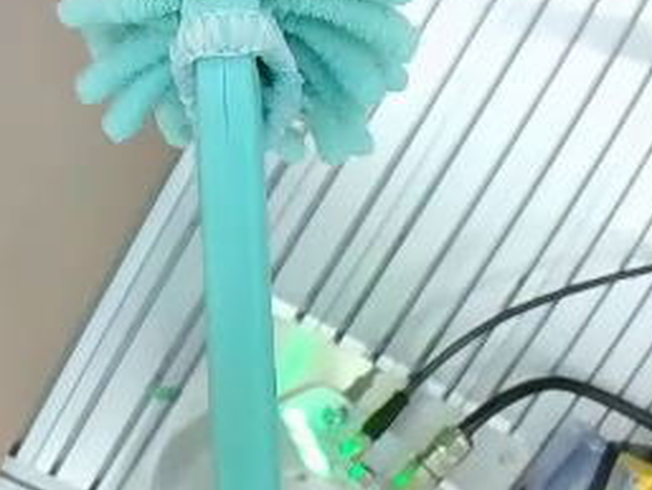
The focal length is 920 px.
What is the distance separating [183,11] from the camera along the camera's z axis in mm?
130

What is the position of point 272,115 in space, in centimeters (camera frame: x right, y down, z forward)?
(-0.8, -2.0, 14.3)

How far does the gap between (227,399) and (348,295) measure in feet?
1.519

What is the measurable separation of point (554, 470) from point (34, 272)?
0.412 metres

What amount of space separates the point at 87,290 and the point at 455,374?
289 mm

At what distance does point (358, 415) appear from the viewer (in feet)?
1.923

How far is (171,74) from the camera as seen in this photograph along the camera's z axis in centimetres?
13.3

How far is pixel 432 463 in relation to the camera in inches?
22.04

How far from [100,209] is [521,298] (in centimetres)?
31.7

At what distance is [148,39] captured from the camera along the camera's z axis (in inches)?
5.46

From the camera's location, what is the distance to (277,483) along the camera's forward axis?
12.7 cm

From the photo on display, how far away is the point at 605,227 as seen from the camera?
0.612 metres

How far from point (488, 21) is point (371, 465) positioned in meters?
0.284

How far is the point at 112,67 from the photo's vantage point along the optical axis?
141 mm

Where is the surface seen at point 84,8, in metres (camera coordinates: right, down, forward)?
(-0.037, -0.037, 0.137)

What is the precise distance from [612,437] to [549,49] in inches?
11.12

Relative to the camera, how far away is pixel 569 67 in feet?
1.904

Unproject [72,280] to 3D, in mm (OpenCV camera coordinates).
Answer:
(-116, 16, 411)
